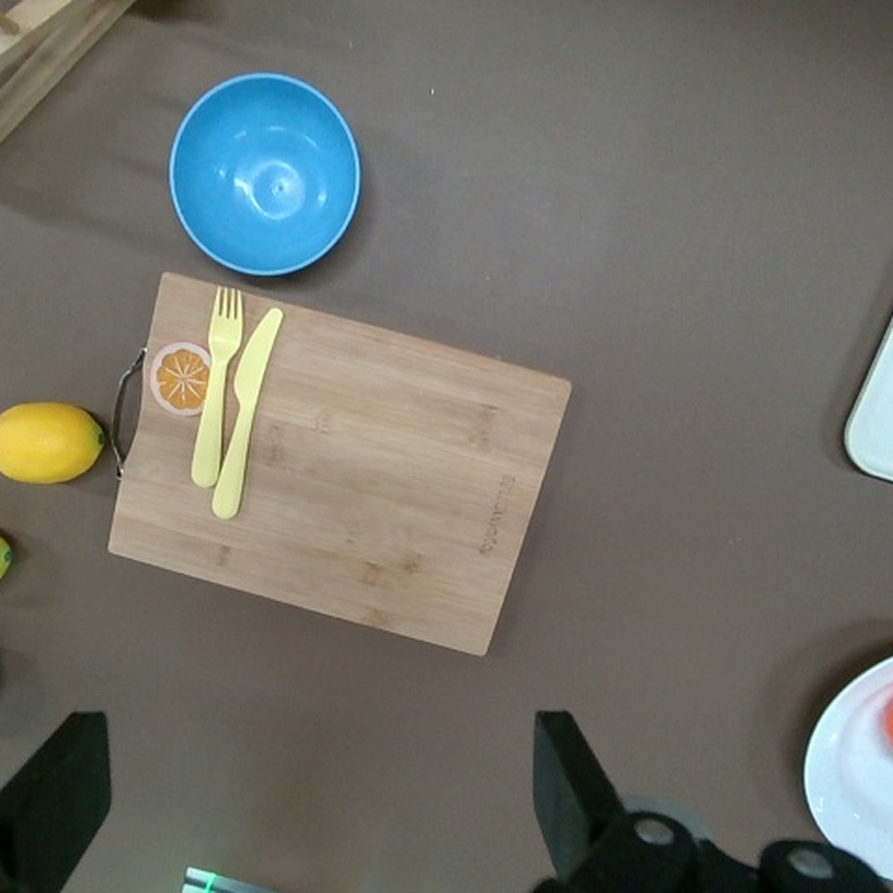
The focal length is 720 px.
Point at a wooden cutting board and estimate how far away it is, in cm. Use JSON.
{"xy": [402, 447], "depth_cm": 57.3}
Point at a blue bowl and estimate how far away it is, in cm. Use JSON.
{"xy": [265, 153], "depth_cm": 53.6}
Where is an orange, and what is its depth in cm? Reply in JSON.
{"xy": [179, 376], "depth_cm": 57.0}
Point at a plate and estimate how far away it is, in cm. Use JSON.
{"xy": [873, 808], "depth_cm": 61.0}
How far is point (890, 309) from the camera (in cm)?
54.3
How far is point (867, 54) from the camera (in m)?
0.513
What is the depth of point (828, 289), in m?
0.543
